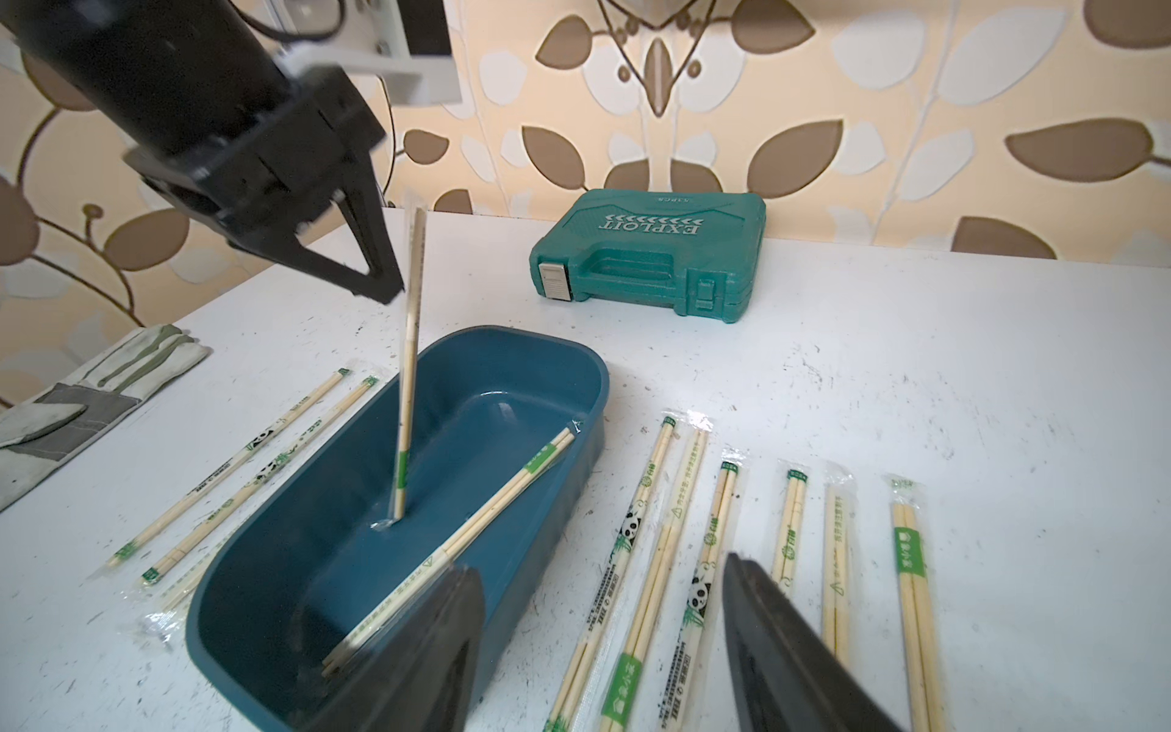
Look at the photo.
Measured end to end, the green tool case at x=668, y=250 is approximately 24 cm.
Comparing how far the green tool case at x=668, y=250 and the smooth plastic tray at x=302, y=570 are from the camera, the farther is the green tool case.
